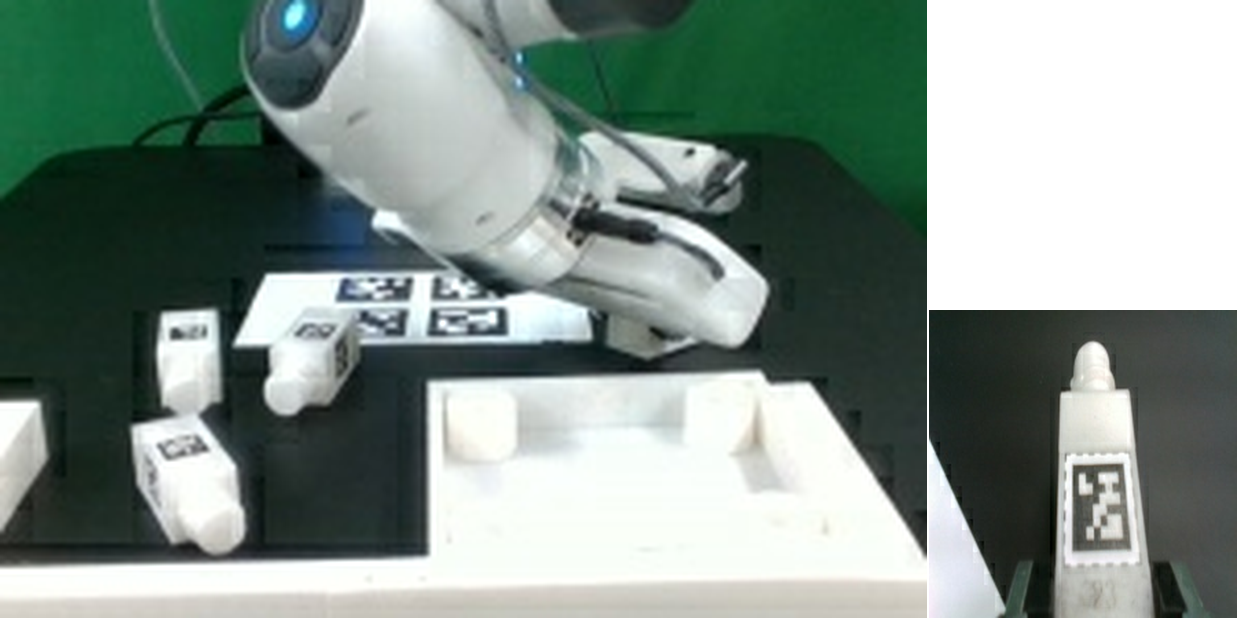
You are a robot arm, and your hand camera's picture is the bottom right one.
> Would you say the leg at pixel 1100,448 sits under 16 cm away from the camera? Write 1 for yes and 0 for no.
1
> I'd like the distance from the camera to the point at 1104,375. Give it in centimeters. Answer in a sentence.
The z-distance from the camera to the point at 1104,375 is 9.6 cm.
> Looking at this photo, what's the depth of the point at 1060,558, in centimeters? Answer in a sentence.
The estimated depth of the point at 1060,558 from the camera is 6.6 cm.
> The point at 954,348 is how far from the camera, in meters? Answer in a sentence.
From where the picture was taken, the point at 954,348 is about 0.143 m away.
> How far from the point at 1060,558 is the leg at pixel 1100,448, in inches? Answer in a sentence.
Taking depth into account, the leg at pixel 1100,448 and the point at 1060,558 are 1.0 in apart.
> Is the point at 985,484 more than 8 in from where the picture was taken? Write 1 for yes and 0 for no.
0
